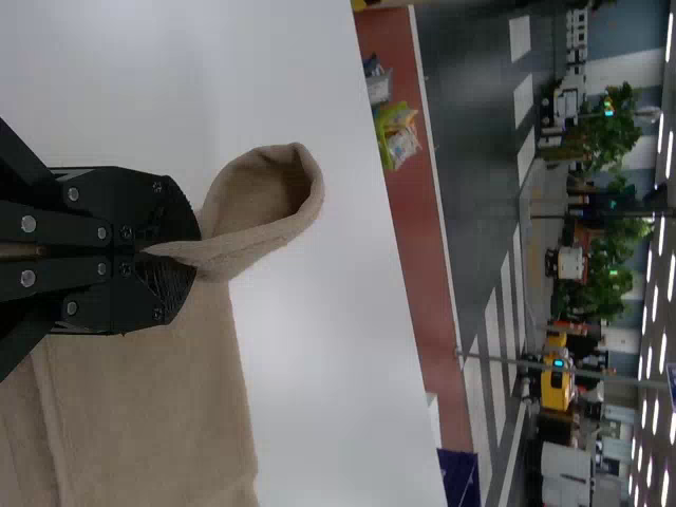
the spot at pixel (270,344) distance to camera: 0.420 m
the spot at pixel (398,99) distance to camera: 2.591 m
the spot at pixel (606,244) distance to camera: 9.113 m
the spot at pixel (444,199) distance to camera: 3.374 m
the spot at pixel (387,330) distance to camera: 0.638 m
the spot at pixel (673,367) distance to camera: 3.064 m
